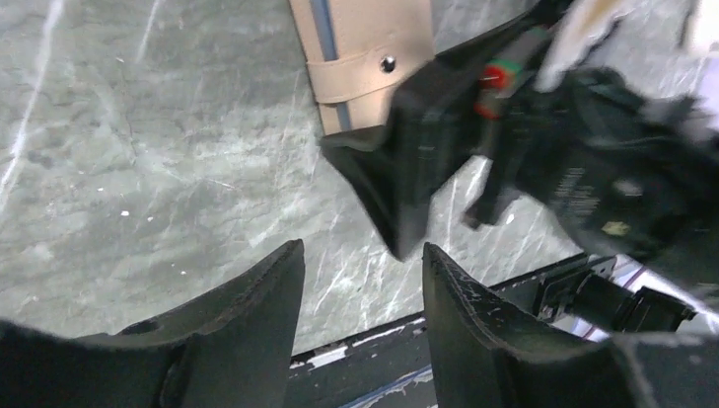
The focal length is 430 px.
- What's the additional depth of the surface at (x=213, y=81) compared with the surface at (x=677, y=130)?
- Approximately 6.7 centimeters.
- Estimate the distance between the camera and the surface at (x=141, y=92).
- Approximately 18.8 centimeters.
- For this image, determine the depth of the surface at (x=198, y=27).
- Approximately 19.2 centimeters.
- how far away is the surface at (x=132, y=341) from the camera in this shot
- Approximately 6.4 centimeters.
